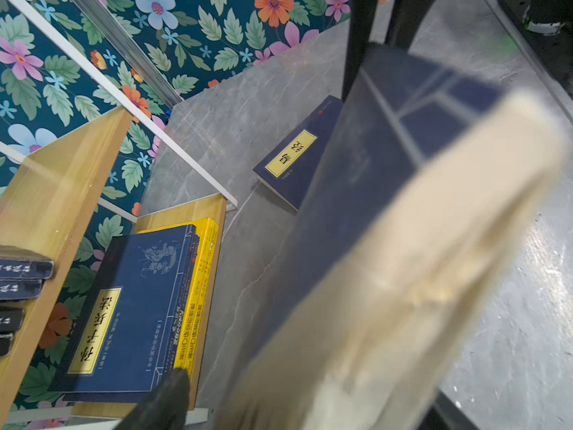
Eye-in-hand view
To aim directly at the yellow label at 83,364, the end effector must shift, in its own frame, down.
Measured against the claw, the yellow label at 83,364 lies left.
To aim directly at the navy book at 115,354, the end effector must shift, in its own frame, down.
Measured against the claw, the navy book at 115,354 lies left.
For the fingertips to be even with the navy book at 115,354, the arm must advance 14.7 cm.
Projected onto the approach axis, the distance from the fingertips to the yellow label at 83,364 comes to 14.4 cm.
